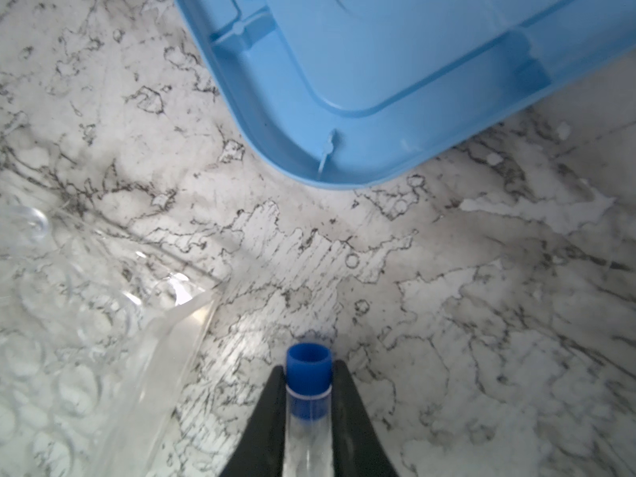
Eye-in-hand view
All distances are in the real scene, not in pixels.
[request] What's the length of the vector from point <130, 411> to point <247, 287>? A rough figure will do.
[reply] 3 inches
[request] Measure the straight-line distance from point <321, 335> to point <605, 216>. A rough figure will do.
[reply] 4 inches
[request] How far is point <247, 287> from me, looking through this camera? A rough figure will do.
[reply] 4 inches
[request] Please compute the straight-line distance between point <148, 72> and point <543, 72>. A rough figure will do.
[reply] 5 inches
